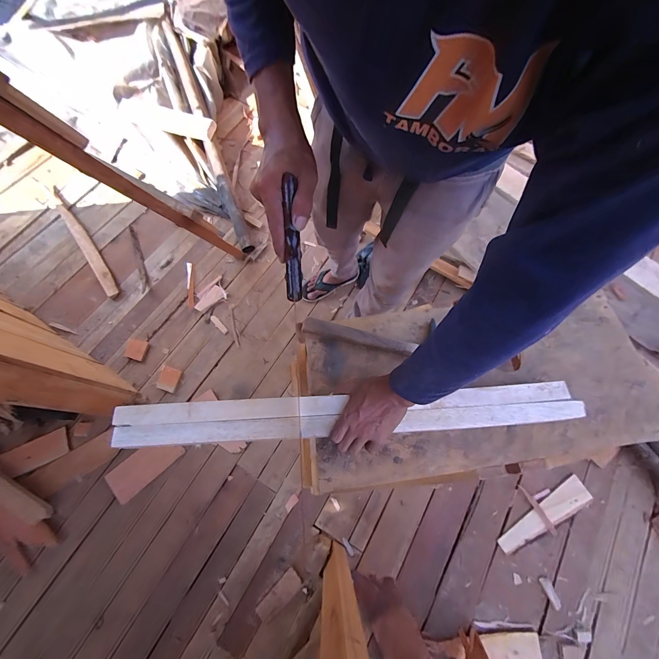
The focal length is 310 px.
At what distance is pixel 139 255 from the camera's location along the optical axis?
1333mm

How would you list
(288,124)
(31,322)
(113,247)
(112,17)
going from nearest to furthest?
(288,124) < (31,322) < (113,247) < (112,17)

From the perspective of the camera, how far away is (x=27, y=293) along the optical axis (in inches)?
50.46

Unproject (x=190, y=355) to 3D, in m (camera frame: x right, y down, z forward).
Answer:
(-0.535, 0.100, 1.192)

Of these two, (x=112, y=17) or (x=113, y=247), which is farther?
(x=112, y=17)

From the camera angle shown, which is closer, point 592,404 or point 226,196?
point 592,404

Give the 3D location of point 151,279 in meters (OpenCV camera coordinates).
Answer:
(-0.745, -0.209, 1.301)

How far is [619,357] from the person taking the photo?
0.60 meters

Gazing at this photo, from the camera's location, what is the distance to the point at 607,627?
94.9 cm

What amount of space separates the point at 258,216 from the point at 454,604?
63.00 inches

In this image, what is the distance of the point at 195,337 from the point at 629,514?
165.6 cm

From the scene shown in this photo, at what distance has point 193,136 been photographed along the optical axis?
145.6 centimetres

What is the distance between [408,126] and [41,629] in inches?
61.63

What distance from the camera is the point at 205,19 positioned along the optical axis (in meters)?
1.57

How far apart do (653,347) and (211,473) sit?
149.3cm

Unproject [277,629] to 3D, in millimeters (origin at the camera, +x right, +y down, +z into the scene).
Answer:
(-152, 873, 903)

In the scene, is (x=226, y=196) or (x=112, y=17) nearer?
(x=226, y=196)

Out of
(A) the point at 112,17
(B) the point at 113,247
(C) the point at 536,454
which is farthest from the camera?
(A) the point at 112,17

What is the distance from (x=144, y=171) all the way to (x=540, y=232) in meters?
1.77

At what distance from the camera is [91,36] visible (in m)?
1.75

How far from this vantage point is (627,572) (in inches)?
39.21

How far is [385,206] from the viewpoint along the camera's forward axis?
1.923ft

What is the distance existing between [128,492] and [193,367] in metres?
0.45
